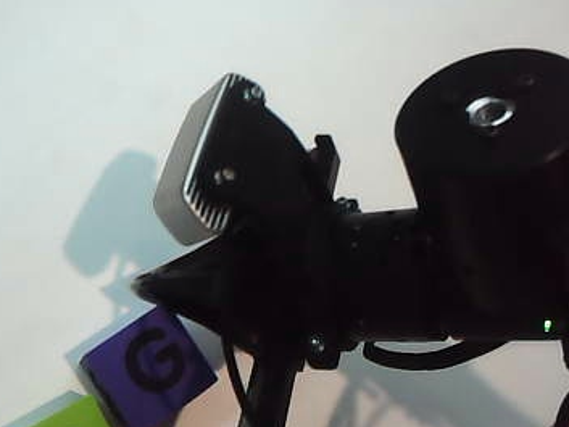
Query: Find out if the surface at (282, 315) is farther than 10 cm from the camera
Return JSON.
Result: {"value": true}
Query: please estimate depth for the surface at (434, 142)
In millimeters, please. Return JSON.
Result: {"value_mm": 242}
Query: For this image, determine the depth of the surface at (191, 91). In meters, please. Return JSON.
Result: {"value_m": 0.468}
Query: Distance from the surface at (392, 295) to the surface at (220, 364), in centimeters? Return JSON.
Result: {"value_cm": 16.2}
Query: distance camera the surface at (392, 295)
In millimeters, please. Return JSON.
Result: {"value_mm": 299}
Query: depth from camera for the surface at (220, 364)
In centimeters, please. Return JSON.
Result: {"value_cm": 42.7}
